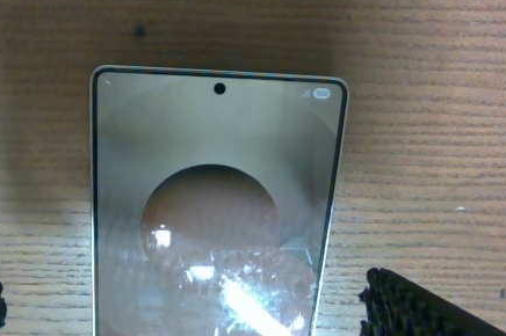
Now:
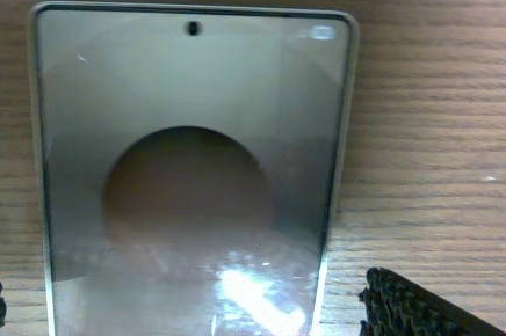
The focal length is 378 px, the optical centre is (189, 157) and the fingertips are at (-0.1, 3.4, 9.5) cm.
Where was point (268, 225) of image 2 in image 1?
[276, 244]
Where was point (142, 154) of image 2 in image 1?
[174, 185]
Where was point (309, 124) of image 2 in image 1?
[311, 164]
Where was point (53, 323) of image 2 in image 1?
[95, 324]
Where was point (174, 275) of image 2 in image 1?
[197, 285]
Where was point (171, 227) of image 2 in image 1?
[196, 245]
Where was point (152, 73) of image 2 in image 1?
[186, 123]
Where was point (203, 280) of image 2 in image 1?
[221, 290]
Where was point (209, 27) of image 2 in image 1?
[233, 87]
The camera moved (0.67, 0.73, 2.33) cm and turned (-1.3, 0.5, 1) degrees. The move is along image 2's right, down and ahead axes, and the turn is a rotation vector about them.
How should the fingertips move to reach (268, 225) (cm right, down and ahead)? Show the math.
Match in image 1: (276, 244)
Lens distortion: small
Without the rotation = (276, 244) rotated by (1.3, -0.5, -1) degrees = (274, 233)
Parallax in y = 233 - 225 = 8 px, too small to triangulate
Estimated depth ≈ 10.2 cm
Right of the camera = (x - centre x) × depth / focal length = (268 - 189) × 10.2 / 378 = 2.1 cm
Down from the camera = (y - centre y) × depth / focal length = (225 - 157) × 10.2 / 378 = 1.8 cm
Offset = (right, down, depth) - fingertips = (2.1, 1.8, 10.2) - (-0.1, 3.4, 9.5) = (2.2, -1.6, 0.7) cm
Between the fingers? maybe
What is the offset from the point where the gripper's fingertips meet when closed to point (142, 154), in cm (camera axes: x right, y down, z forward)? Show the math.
Match in image 1: (174, 185)
Lens distortion: small
Without the rotation = (174, 185) rotated by (1.3, -0.5, -1) degrees = (171, 177)
Parallax in x = 171 - 142 = 29 px
Pixels from centre = 171 - 189 = -18 px
Depth = (focal length × move right - pixels from centre × move ahead) / parallax = (378 × 0.67 - (-18) × 2.33) / 29 = (253.26 - (-41.94)) / 29 = 295.2 / 29 = 10.2 cm
Right of the camera = (x - centre x) × depth / focal length = (142 - 189) × 10.2 / 378 = -1.3 cm
Down from the camera = (y - centre y) × depth / focal length = (154 - 157) × 10.2 / 378 = -0.1 cm
Offset = (right, down, depth) - fingertips = (-1.3, -0.1, 10.2) - (-0.1, 3.4, 9.5) = (-1.2, -3.5, 0.7) cm
Between the fingers? no
